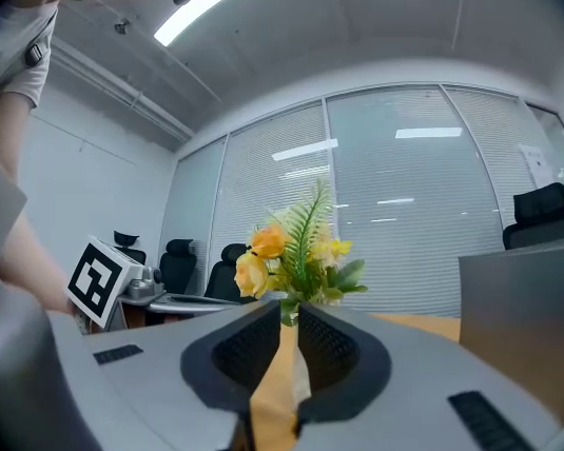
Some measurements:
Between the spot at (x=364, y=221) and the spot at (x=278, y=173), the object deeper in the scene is the spot at (x=278, y=173).
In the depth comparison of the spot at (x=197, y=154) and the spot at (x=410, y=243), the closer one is the spot at (x=410, y=243).
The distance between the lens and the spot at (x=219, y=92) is 210 cm.
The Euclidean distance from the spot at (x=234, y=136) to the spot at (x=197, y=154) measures 65 cm.
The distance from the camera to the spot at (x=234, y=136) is 159 cm.
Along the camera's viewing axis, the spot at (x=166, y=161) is 206 cm out.
